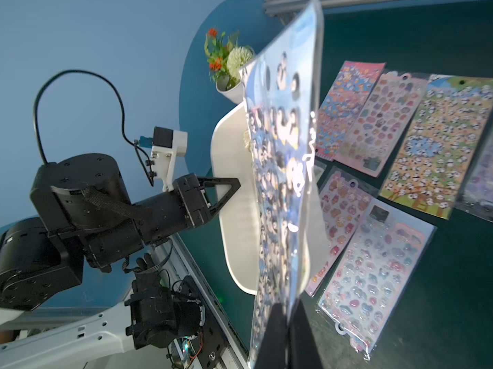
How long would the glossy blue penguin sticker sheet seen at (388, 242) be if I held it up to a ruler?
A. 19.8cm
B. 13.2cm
A
